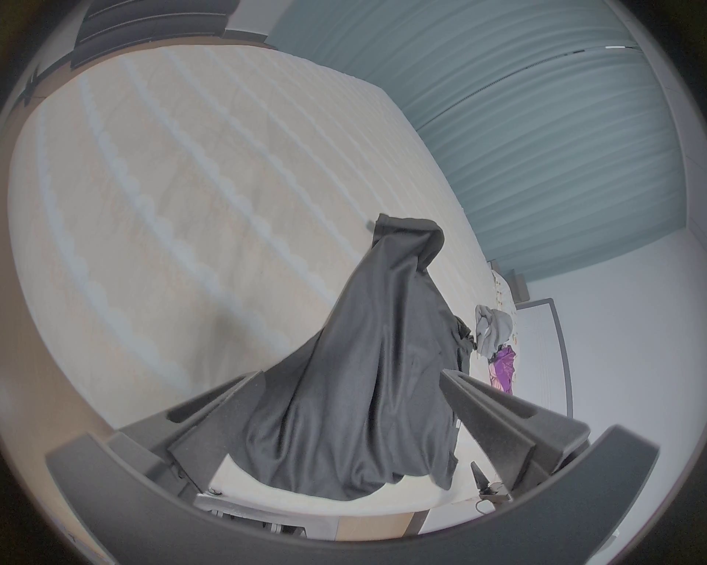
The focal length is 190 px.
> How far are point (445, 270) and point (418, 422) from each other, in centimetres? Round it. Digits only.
38
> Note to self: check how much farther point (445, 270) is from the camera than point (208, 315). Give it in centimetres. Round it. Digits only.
36
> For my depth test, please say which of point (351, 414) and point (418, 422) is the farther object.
point (418, 422)
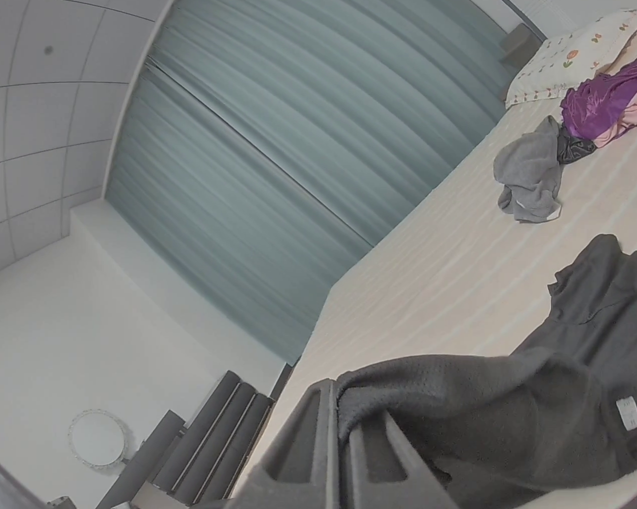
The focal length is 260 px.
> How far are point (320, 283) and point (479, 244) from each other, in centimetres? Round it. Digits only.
163
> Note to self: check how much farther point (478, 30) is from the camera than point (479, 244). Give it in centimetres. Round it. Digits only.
51
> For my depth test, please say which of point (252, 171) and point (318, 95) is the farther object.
point (252, 171)
